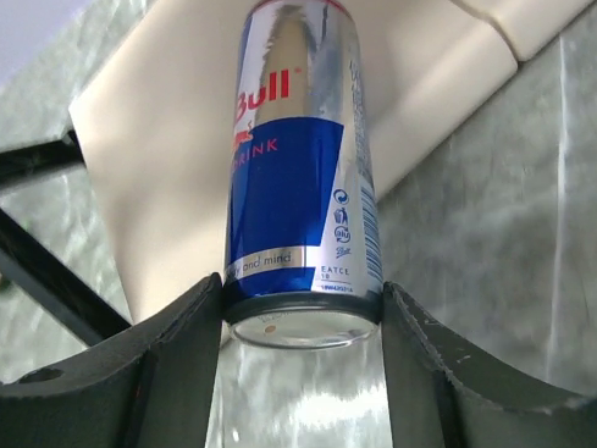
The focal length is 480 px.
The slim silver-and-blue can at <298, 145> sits 0.156 m from the camera.
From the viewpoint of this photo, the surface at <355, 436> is 0.197 m away.
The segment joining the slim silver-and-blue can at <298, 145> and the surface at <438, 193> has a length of 0.081 m.
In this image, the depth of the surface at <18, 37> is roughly 0.545 m.
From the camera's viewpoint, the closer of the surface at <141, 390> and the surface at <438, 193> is the surface at <141, 390>.
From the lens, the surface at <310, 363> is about 0.221 m away.
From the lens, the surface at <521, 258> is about 0.179 m away.
